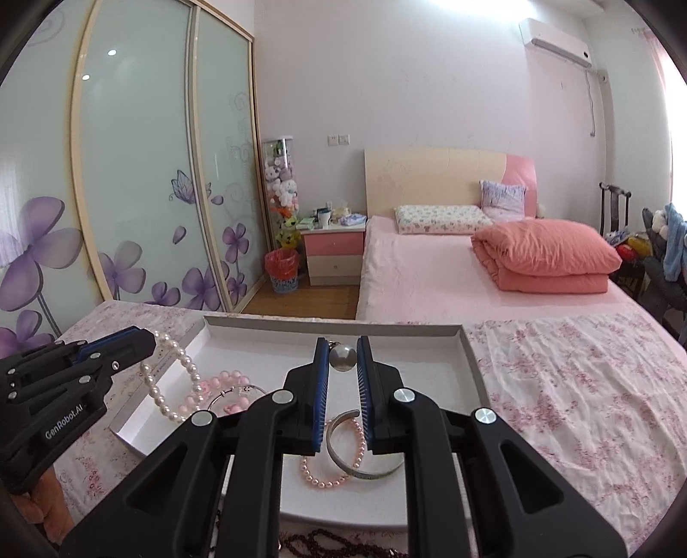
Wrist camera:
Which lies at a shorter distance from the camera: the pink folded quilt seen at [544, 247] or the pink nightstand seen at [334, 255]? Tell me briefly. The pink folded quilt is nearer the lens.
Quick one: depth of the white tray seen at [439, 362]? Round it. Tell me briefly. It's about 26 cm away.
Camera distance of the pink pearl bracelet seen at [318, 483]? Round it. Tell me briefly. Roughly 15 cm from the viewpoint.
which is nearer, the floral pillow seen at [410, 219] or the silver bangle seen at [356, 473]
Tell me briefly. That's the silver bangle.
